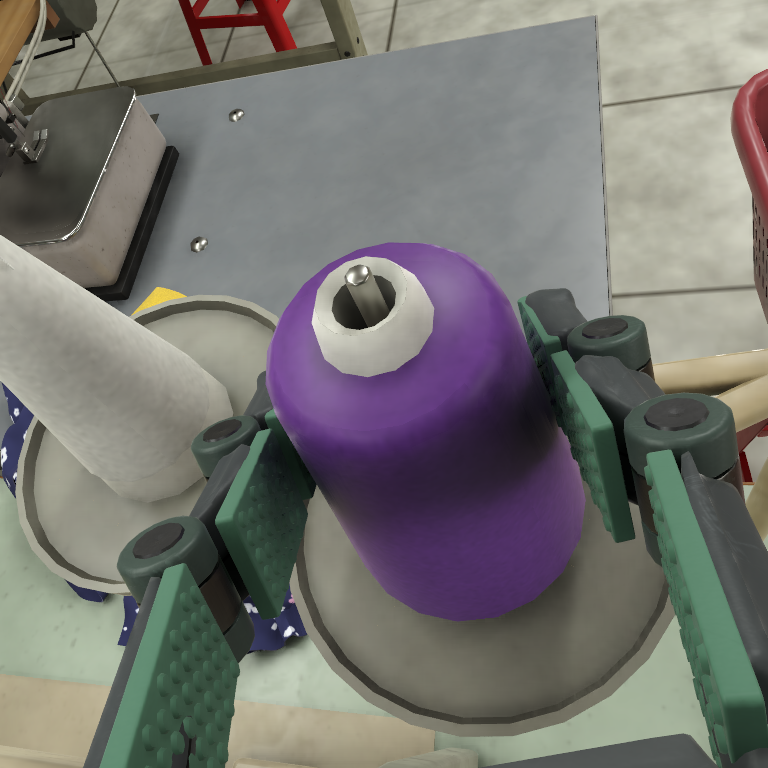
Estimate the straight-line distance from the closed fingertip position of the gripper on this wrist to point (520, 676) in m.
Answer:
0.086

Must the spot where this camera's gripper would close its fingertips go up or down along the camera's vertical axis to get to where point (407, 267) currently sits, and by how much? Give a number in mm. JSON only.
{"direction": "up", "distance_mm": 27}

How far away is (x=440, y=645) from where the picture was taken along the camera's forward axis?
204 mm

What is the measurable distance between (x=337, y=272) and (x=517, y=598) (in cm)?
10.5

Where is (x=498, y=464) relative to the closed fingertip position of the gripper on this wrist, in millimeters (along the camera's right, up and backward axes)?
(13, -11, 35)

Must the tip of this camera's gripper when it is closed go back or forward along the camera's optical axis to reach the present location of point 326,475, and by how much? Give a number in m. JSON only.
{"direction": "back", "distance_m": 0.034}

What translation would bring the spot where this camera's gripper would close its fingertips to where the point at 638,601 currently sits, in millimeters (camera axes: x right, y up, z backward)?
(63, -57, -26)

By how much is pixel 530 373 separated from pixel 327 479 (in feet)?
0.149

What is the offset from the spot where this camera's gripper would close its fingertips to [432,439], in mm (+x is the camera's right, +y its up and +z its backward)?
(-1, -5, 50)

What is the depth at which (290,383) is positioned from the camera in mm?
129

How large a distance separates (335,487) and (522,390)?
0.042m

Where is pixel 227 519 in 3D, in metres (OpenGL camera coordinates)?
(-0.028, -0.024, -0.123)

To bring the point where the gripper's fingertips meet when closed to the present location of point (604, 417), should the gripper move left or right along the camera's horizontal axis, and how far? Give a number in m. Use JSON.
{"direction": "right", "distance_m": 0.027}

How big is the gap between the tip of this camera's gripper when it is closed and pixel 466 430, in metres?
0.049

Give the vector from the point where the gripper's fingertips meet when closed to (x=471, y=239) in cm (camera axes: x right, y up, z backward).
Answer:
(7.4, 14.1, -48.8)

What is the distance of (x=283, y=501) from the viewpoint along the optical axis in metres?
0.148

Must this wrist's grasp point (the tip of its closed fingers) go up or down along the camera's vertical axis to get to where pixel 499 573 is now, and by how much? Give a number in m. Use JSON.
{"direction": "down", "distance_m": 0.041}

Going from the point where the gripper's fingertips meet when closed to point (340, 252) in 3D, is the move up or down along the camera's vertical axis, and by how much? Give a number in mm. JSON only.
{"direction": "up", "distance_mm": 136}

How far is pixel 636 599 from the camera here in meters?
0.196

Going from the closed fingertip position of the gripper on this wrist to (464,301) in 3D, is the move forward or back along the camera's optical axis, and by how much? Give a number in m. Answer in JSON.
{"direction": "back", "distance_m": 0.043}
